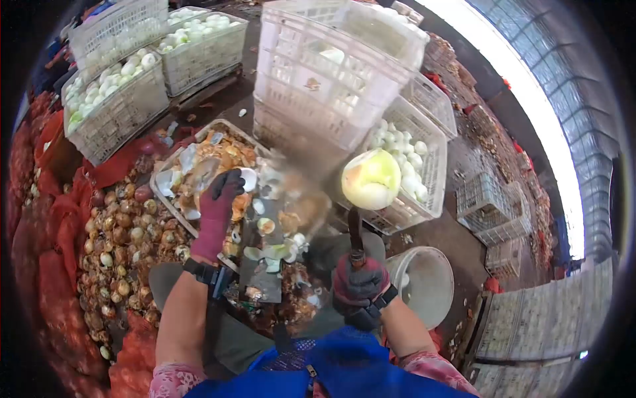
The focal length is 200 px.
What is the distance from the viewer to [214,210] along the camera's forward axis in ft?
1.03

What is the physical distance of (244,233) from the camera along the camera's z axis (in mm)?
508

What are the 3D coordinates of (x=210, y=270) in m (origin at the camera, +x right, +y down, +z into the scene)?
(-0.182, 0.117, 0.307)

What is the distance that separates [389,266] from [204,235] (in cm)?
58.4

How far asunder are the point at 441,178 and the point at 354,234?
0.59 m

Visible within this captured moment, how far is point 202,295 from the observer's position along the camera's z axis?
0.930 feet

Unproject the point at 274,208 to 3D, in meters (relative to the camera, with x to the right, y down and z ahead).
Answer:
(-0.115, 0.014, 0.569)

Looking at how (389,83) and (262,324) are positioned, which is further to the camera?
(262,324)

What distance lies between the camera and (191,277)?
27.4 centimetres

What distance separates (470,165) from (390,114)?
4.279ft

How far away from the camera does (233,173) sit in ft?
1.17

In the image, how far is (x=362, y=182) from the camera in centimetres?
22.1

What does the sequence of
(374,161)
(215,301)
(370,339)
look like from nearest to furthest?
(374,161), (370,339), (215,301)

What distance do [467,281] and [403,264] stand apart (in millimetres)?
947

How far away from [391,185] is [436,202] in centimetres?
53.3

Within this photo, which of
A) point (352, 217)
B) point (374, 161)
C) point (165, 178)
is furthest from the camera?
point (165, 178)

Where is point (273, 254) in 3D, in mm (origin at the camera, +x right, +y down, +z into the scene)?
(-105, 130, 500)

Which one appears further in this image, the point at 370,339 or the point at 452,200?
the point at 452,200

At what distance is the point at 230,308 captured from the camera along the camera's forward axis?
27.06 inches

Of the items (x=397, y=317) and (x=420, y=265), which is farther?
(x=420, y=265)

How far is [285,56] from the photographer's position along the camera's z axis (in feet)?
1.19

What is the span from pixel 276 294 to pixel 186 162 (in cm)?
47.5

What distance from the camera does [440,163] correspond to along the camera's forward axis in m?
0.73
